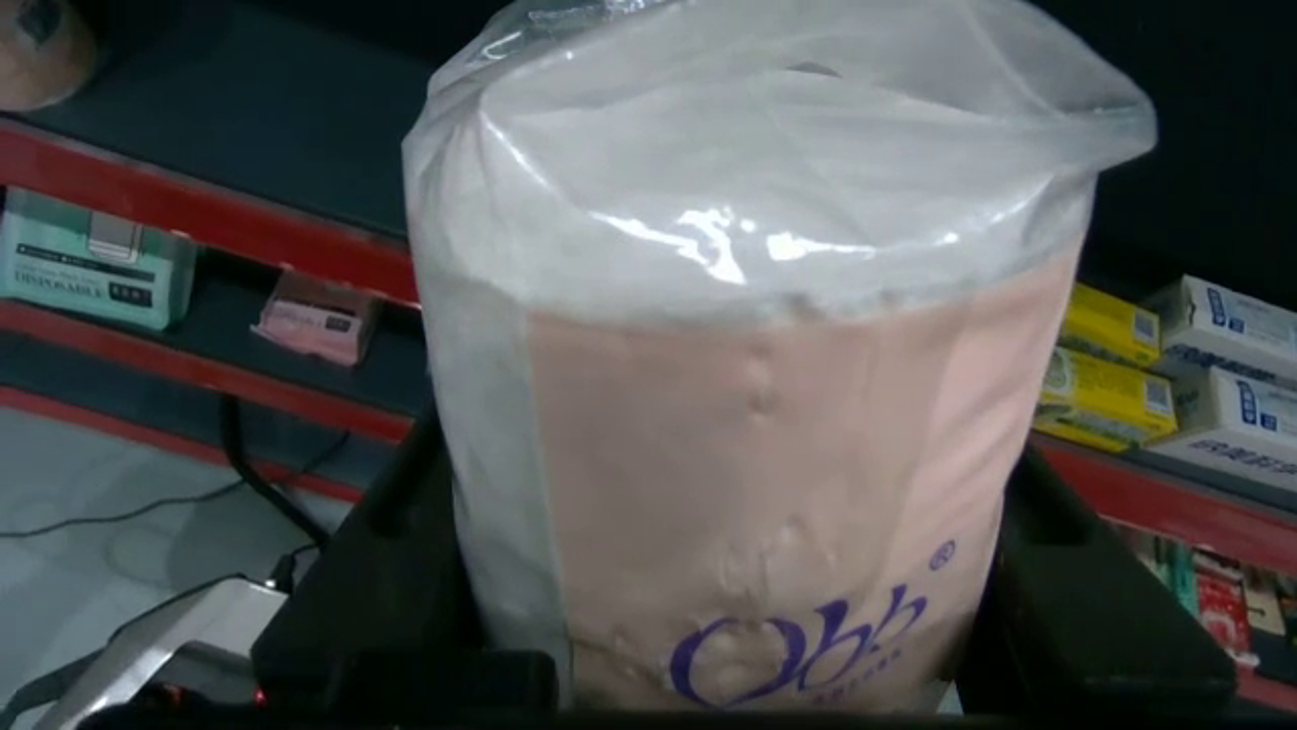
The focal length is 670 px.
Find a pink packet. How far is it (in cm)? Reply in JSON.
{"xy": [317, 319], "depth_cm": 74.8}
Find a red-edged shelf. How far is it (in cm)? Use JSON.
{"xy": [203, 197], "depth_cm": 40.2}
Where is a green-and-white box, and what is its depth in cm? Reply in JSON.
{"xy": [82, 254], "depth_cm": 72.7}
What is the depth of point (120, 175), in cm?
40.4
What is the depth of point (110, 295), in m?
0.735
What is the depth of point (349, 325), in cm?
74.7
